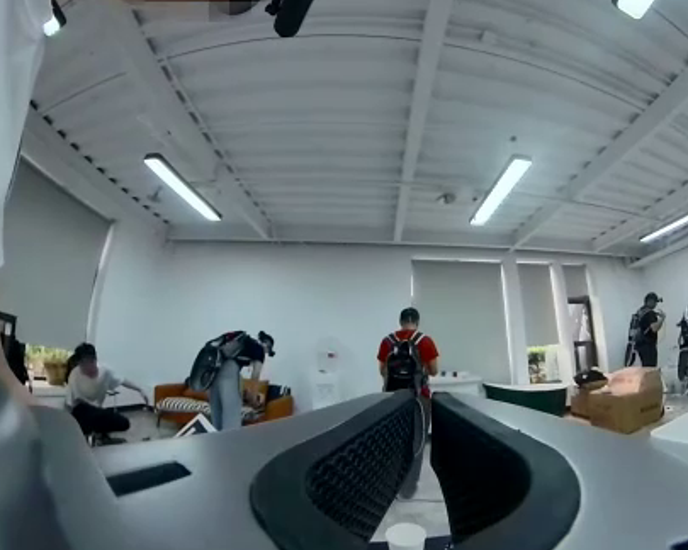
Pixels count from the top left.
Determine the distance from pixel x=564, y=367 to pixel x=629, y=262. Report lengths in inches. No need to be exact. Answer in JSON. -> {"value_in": 99}
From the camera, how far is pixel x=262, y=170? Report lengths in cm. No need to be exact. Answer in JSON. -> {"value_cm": 267}
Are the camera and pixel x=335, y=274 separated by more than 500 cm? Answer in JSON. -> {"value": false}
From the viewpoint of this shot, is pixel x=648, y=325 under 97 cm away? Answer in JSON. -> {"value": false}
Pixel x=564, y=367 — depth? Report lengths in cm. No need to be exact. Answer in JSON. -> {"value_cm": 296}
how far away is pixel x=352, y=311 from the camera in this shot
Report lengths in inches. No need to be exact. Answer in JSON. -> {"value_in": 137}
